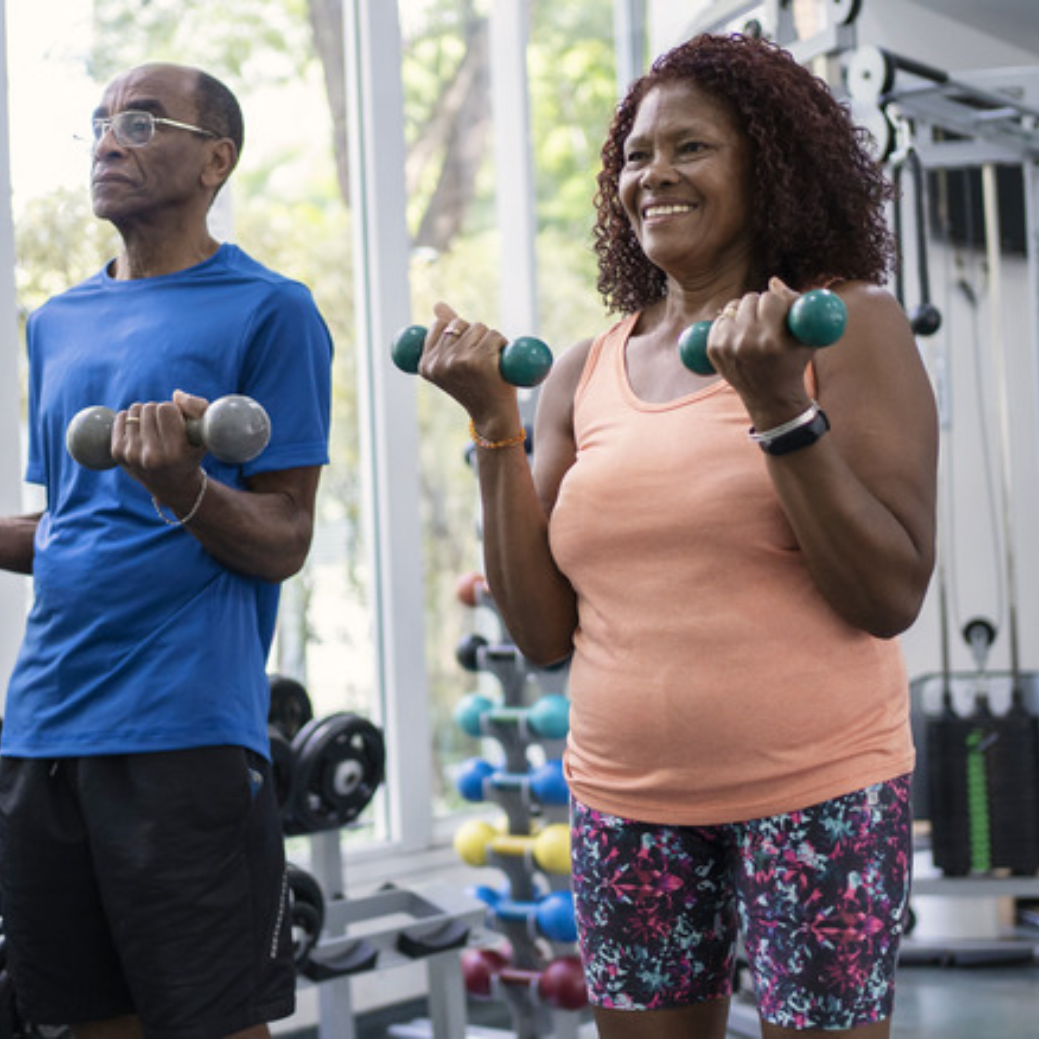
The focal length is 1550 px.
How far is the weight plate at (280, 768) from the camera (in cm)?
233.9
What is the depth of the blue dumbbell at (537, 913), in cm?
273.6
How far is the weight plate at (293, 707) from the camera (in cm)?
255.7
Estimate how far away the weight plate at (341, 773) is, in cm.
243.0
